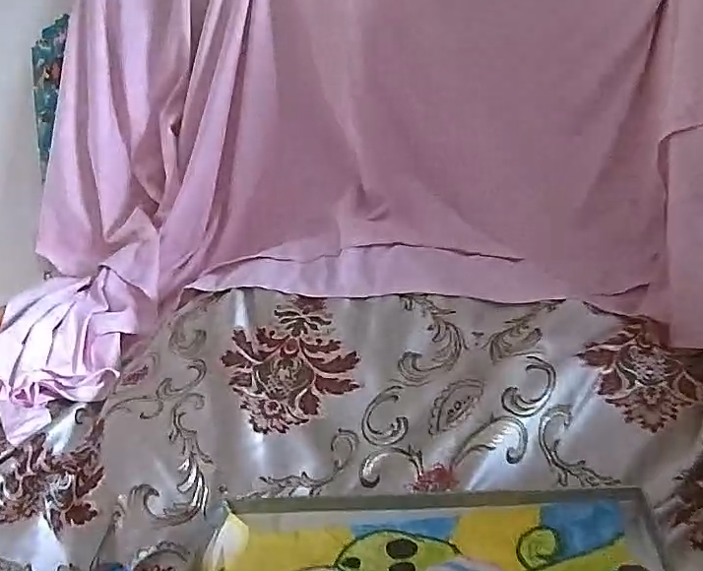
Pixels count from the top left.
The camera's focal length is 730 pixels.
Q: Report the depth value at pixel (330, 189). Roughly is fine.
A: roughly 1051 mm
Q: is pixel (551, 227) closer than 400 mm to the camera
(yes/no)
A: no
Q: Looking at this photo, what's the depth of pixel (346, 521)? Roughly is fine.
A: roughly 583 mm
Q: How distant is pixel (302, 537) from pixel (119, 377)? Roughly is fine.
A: roughly 361 mm
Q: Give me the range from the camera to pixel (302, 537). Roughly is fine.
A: roughly 577 mm
